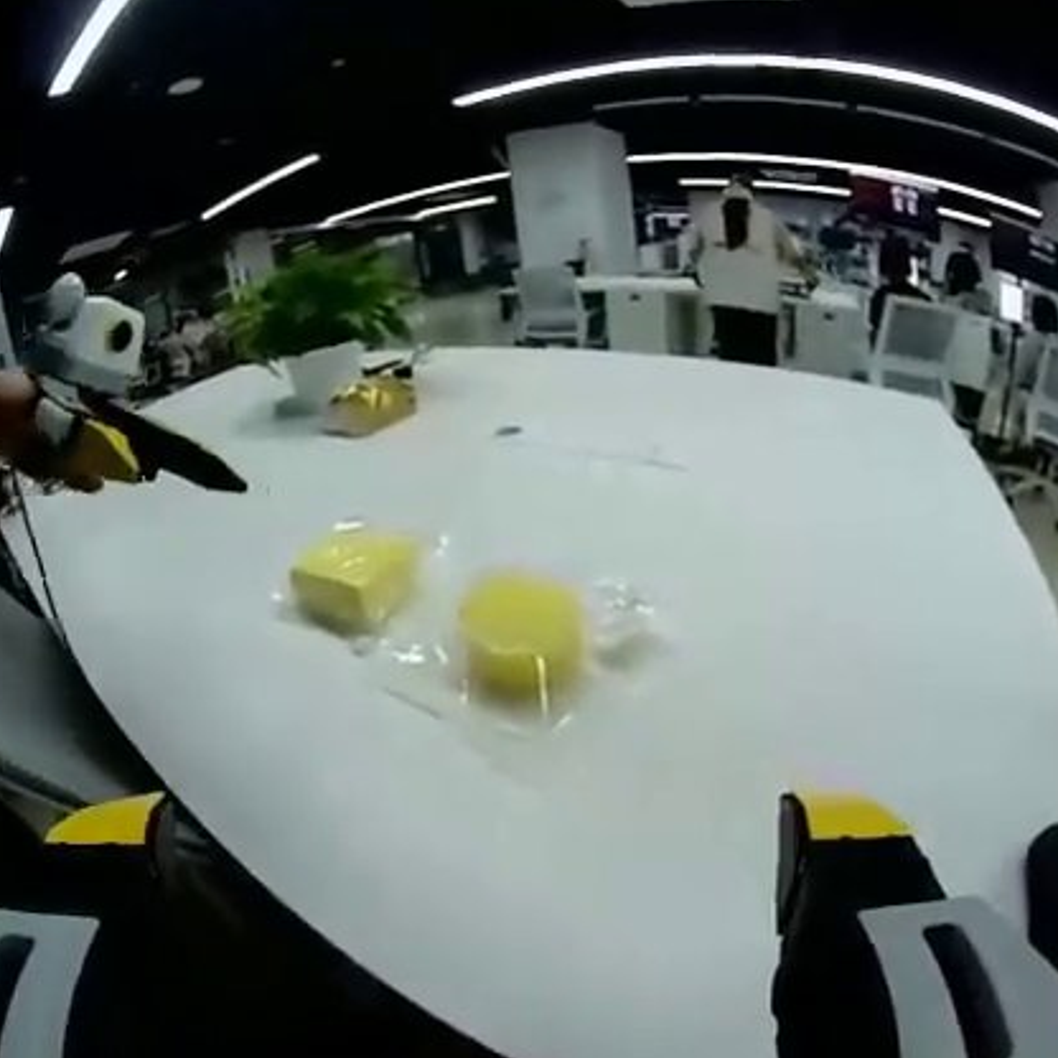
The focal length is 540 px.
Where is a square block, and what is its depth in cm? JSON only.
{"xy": [352, 578], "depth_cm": 38.9}
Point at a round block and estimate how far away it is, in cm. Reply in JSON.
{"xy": [522, 639], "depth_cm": 31.6}
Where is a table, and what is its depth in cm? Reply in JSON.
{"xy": [853, 601], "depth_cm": 33.9}
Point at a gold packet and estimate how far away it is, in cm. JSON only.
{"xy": [372, 405], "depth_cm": 80.5}
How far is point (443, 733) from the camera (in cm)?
30.9
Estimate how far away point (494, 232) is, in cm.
493.5
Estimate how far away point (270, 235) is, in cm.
465.3
